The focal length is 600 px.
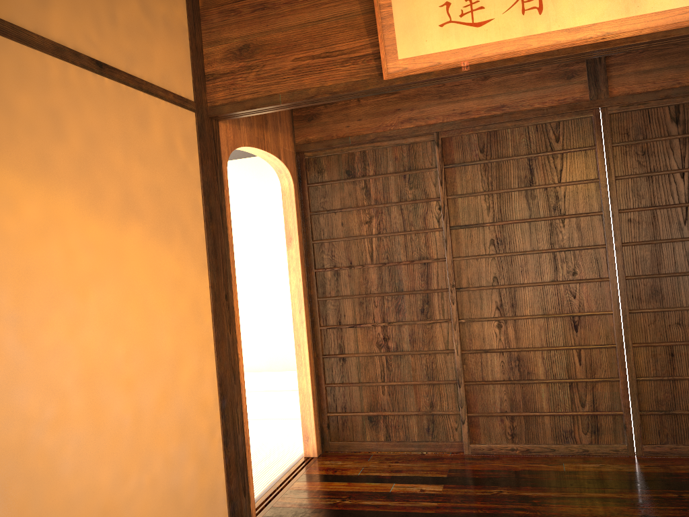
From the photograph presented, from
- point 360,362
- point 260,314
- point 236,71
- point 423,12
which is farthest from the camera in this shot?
point 260,314

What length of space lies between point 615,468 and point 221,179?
2599mm

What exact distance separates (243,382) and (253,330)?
14.2ft

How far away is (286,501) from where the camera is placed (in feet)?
10.5

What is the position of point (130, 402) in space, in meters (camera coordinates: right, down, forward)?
(-0.77, 0.58, 2.14)

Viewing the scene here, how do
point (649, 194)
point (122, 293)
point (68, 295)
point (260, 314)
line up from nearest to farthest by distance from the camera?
point (68, 295)
point (122, 293)
point (649, 194)
point (260, 314)

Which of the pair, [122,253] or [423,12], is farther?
[423,12]

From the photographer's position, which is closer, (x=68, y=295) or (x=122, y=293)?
(x=68, y=295)

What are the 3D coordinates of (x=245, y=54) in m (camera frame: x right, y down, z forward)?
(-0.47, -0.88, 2.82)

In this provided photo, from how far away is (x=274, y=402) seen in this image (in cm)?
552

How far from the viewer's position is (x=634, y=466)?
3237 mm

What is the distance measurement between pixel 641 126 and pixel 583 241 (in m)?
0.72

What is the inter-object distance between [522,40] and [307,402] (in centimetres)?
255

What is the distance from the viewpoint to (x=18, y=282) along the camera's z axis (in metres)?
1.72

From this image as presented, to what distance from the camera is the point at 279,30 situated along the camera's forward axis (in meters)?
2.77

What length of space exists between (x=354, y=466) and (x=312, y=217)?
5.26 feet

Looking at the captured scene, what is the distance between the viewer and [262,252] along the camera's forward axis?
23.7 feet

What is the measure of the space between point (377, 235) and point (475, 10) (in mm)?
1714

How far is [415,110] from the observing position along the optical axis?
376 cm

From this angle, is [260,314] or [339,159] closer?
[339,159]

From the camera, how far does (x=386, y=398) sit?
152 inches

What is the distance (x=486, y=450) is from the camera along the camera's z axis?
3627 mm

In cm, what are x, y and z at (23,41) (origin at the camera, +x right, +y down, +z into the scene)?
(-98, -61, 181)
